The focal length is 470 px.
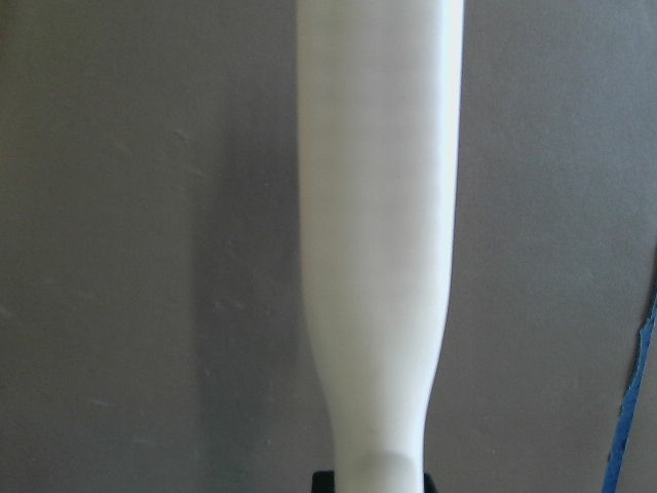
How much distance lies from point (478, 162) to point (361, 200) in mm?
179

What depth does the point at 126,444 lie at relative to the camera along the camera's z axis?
0.902 feet

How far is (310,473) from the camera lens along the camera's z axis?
29.3 cm

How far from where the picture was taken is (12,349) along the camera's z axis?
0.848ft

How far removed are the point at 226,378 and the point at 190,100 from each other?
15.6 cm

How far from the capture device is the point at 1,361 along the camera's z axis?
25.9cm

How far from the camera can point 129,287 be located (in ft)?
0.853

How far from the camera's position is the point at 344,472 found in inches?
4.69

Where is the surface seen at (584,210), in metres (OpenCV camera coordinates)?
(0.152, -0.021, 0.283)

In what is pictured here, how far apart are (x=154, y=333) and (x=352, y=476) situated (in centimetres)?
18.1

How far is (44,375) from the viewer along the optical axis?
263mm

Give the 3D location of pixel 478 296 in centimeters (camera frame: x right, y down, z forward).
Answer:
(8.9, 3.1, 28.4)

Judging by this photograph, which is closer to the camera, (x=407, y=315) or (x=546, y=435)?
(x=407, y=315)

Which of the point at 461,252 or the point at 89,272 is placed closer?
the point at 89,272

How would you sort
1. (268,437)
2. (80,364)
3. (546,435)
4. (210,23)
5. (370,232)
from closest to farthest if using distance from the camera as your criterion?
(370,232) → (210,23) → (80,364) → (268,437) → (546,435)

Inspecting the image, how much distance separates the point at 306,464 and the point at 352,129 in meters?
0.242

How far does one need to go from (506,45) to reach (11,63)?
0.257 meters

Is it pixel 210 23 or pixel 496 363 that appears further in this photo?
pixel 496 363

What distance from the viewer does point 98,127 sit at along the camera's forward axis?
9.61 inches

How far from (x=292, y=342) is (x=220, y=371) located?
44mm

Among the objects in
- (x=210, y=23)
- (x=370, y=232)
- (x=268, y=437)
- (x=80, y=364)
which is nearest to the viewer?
(x=370, y=232)

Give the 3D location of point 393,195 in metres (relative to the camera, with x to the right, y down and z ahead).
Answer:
(0.015, -0.012, 0.112)

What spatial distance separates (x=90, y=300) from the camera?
0.850ft
